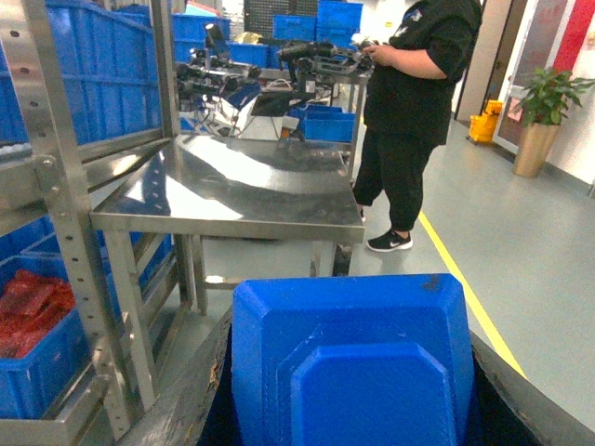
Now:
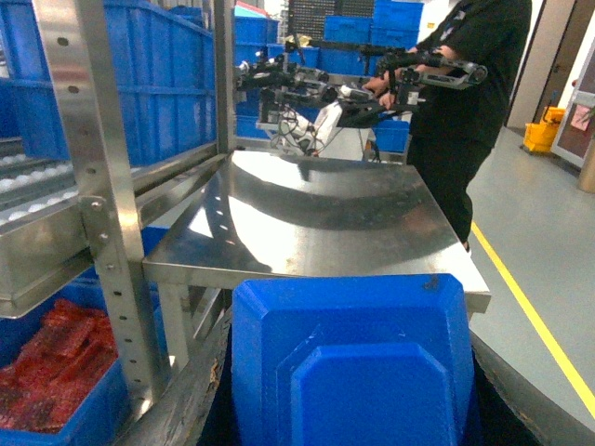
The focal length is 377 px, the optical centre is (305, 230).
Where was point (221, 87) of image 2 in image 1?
[163, 78]
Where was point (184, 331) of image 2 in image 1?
[129, 274]
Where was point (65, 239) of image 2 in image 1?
[23, 188]
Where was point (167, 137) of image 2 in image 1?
[113, 119]
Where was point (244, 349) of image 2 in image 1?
on the gripper
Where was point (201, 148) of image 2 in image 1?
[146, 131]
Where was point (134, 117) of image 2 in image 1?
[81, 101]
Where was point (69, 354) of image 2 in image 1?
[30, 313]
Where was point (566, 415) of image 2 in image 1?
on the gripper
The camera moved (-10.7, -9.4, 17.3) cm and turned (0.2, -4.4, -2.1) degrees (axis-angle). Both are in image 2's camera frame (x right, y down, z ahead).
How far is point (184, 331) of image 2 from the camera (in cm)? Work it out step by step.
In image 1: (129, 274)
Lens distortion: small
Corrected for the turn = (129, 274) rotated by (-0.2, 4.4, 2.1) degrees = (162, 268)
Parallax in y = 268 − 331 = -63 px
Pixels from centre = 268 − 230 = 38 px
Depth = (focal length × move down − pixels from centre × move ahead) ÷ parallax = (377 × (-9.4) − 38 × 17.3) ÷ (-63) = (-3543.8 − 657.4) ÷ (-63) = -4201.2 ÷ (-63) = 66.7 cm
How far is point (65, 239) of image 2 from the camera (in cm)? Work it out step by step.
In image 1: (23, 188)
Lens distortion: small
Corrected for the turn = (23, 188) rotated by (-0.2, 4.4, 2.1) degrees = (67, 182)
Parallax in y = 182 − 239 = -57 px
Pixels from centre = 182 − 230 = -48 px
Depth = (focal length × move down − pixels from centre × move ahead) ÷ parallax = (377 × (-9.4) − (-48) × 17.3) ÷ (-57) = (-3543.8 − (-830.4)) ÷ (-57) = -2713.4 ÷ (-57) = 47.6 cm
